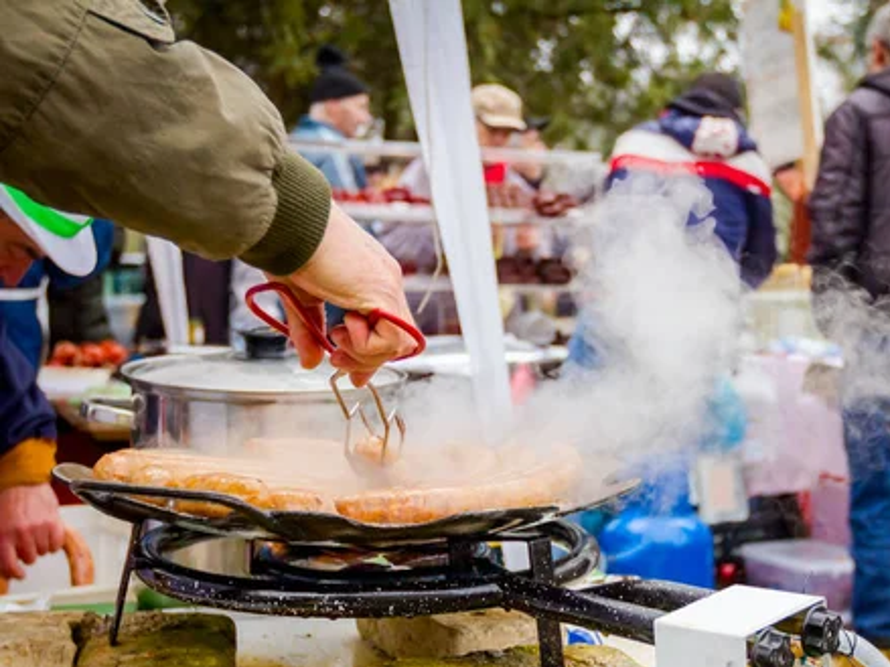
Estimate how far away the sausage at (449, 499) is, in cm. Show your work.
Edges: (334, 504), (580, 471)
Actual size ≈ 39.8 cm
Size in pixels = √((580 − 334)² + (504 − 471)²) = 248 px
Focal length ≈ 1210 px
Distance = focal length × actual size / size in pixels = 1210 × 39.8 / 248 = 194.2 cm
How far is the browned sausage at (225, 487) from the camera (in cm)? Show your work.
Edges: (171, 502), (269, 502)
Actual size ≈ 15.7 cm
Size in pixels = 269 − 171 = 98 px
Distance = focal length × actual size / size in pixels = 1210 × 15.7 / 98 = 193.8 cm
